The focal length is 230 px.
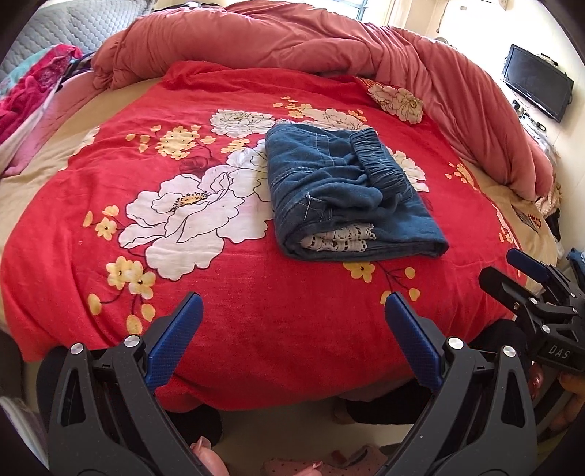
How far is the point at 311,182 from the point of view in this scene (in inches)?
6.65

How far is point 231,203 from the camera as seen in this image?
210 millimetres

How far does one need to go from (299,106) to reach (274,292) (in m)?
0.42

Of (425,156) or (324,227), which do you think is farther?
(425,156)

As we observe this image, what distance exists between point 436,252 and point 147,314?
273 millimetres

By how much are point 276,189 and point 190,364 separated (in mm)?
153

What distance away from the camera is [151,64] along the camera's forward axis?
1.477 ft

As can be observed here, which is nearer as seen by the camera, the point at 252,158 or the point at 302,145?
the point at 302,145

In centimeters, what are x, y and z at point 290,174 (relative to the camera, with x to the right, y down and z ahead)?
(-0.1, -4.9, 18.2)

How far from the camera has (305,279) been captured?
17.1cm

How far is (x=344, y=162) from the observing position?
7.70 inches

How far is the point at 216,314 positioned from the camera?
0.482ft

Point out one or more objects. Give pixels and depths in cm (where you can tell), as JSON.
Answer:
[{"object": "TV", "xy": [537, 81]}, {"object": "blue denim pants", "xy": [347, 190], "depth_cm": 15.5}, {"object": "red floral blanket", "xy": [255, 311], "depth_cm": 15.4}]

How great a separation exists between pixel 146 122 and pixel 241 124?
169mm

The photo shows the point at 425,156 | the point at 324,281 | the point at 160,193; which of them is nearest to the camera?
the point at 324,281

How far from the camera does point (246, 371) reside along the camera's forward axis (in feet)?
0.47

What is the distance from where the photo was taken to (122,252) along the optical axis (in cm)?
14.9

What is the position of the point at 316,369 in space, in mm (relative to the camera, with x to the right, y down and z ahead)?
(19, 107, 154)
